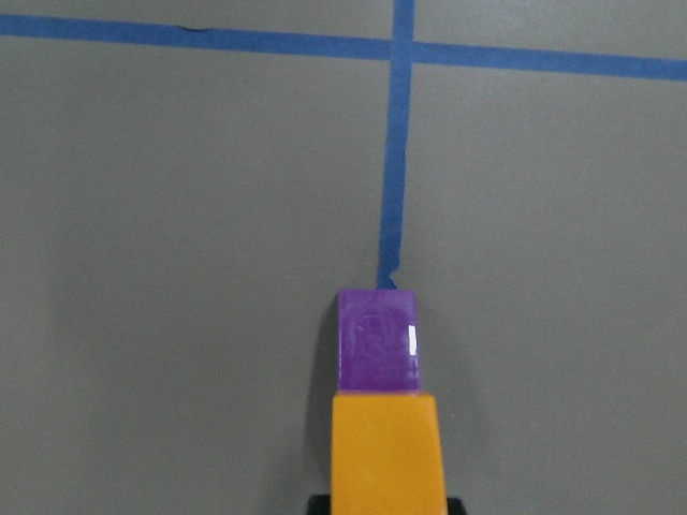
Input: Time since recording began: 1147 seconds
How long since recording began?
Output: 1147 seconds
Input: Estimate the camera's range to the orange block @ (386, 450). Measure in millimeters. A rough figure will do.
Output: 147
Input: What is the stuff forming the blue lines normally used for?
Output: It is tape, normally used for marking or masking surfaces.
Input: Work out how far the point at (638, 497) is from the point at (77, 453). Measure in millimeters. A rough figure will do.
Output: 245
Input: I want to know how far the point at (164, 500) is from the point at (465, 475). Measure in millimeters. A rough figure will do.
Output: 130
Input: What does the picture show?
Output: An orange block and a purple block are lined up on a grey surface marked with strips of blue tape.
Input: I'm wondering how far the orange block @ (386, 450) is from the point at (522, 63). Measure in millimeters. A rough figure will do.
Output: 182
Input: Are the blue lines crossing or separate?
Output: They are crossing.
